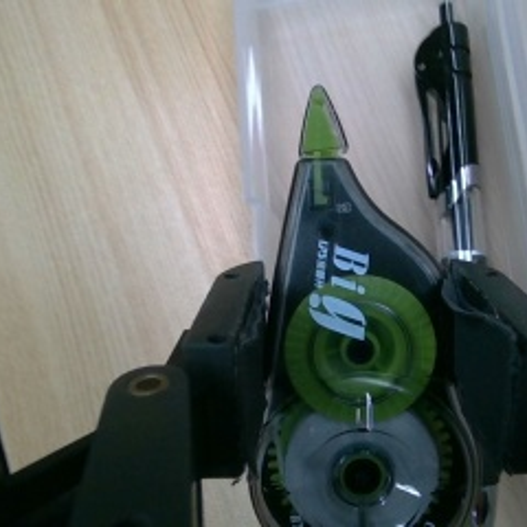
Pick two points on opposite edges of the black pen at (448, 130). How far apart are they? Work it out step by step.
Actual span: about 1.4 cm
Edges: (423, 133), (472, 129)
Apparent span = sqrt((472 - 423)^2 + (133 - 129)^2) = 49 px
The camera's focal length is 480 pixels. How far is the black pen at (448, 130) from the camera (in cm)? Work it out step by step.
Distance from the camera = focal length * actual span / apparent span = 480 * 1.4 / 49 = 13.7 cm
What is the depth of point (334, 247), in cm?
9.2
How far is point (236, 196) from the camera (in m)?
0.15
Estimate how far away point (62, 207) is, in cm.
15.9
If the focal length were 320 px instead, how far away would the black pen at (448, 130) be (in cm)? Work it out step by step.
Distance from the camera = focal length * actual span / apparent span = 320 * 1.4 / 49 = 9.1 cm
